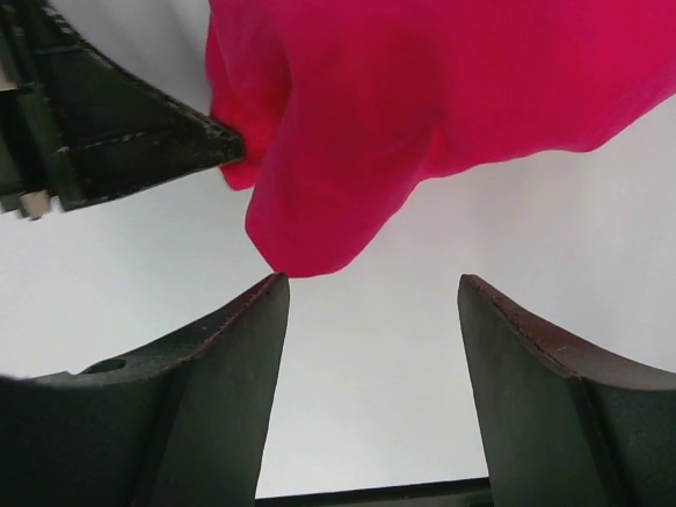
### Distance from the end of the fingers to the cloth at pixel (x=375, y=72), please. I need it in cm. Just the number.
6.9

